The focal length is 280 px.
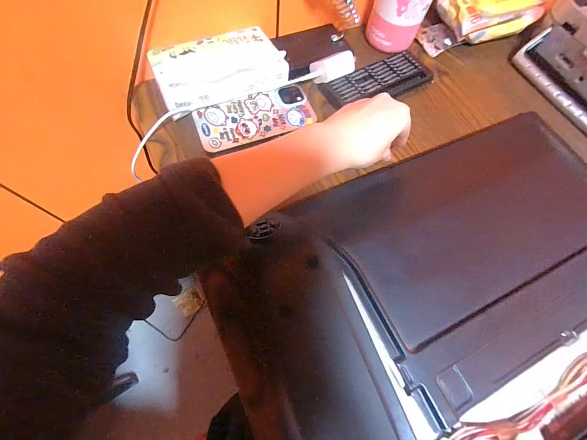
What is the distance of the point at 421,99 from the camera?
38.5cm

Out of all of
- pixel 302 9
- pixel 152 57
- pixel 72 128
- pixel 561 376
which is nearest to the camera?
pixel 561 376

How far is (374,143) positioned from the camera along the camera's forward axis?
0.24 meters

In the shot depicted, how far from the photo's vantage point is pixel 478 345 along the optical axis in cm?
22.8

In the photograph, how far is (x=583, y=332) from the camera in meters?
0.24

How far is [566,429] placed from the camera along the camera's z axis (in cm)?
21.0

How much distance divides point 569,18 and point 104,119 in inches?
36.20

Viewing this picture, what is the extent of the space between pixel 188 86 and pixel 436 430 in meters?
0.39

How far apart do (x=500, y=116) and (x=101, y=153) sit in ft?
2.81

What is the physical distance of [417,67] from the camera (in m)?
0.39

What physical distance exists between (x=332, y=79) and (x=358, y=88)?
0.04 meters

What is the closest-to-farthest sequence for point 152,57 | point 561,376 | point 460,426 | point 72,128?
point 460,426 → point 561,376 → point 152,57 → point 72,128

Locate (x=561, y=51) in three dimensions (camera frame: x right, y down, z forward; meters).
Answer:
(0.384, -0.242, 0.397)

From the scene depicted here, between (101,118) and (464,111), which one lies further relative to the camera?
(101,118)

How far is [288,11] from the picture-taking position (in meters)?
0.37

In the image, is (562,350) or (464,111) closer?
(562,350)

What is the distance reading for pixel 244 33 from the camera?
346 millimetres

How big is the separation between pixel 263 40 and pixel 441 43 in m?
0.28

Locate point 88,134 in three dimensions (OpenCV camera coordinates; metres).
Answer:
(-0.495, -0.206, 0.668)

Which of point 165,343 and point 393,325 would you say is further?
point 165,343

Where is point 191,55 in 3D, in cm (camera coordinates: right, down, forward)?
(-11.7, -18.8, 31.6)

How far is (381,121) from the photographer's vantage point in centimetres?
23.6

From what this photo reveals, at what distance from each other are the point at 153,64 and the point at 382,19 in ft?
0.99
